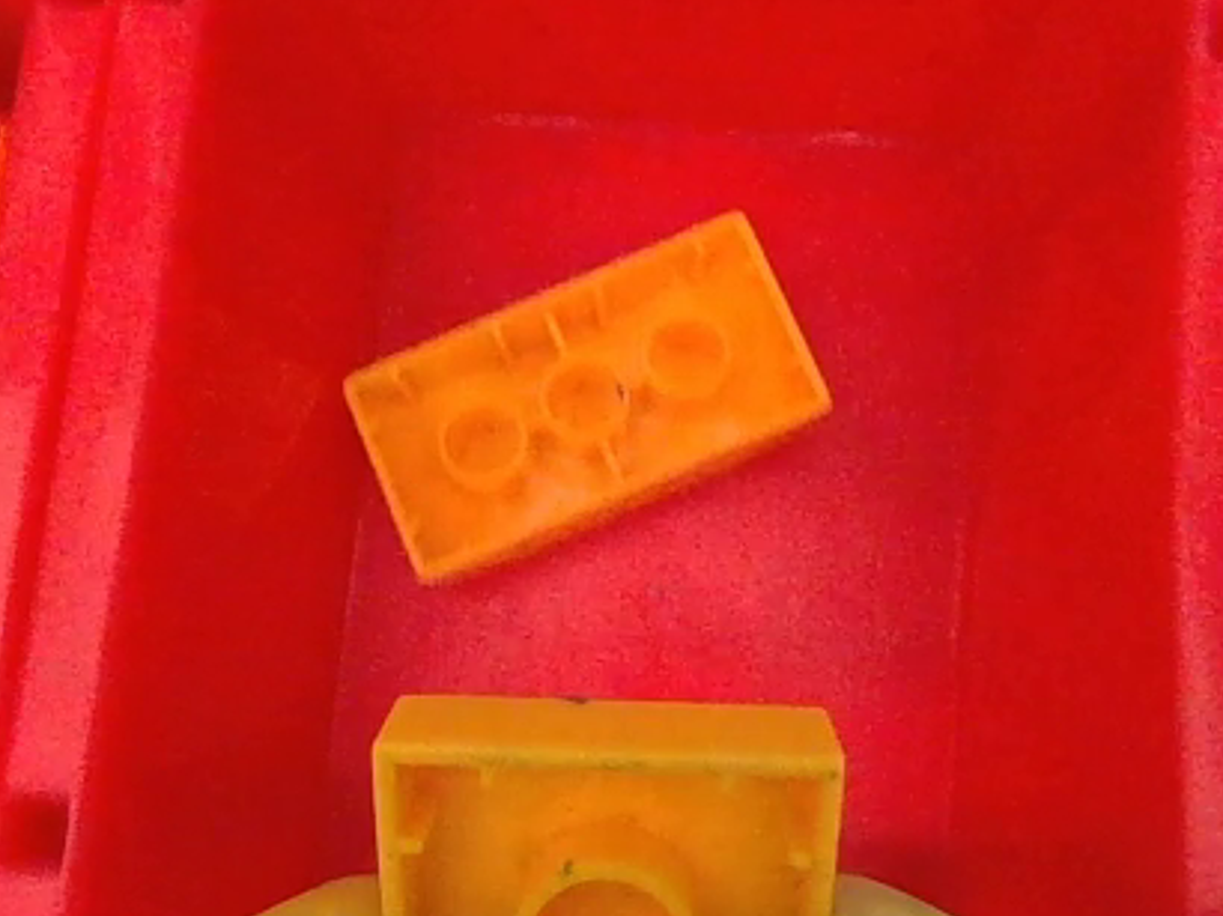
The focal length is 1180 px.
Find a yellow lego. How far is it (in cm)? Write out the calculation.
Pixel: (651, 368)
Opposite edges: (383, 486), (789, 313)
Span in pixels = √((789 - 383)² + (486 - 313)²) = 441 px
True span ≈ 6.4 cm
Depth = focal length × true span / span in pixels = 1180 × 6.4 / 441 = 17.1 cm
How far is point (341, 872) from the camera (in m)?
0.181
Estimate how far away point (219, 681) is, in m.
0.140
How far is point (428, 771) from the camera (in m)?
0.079
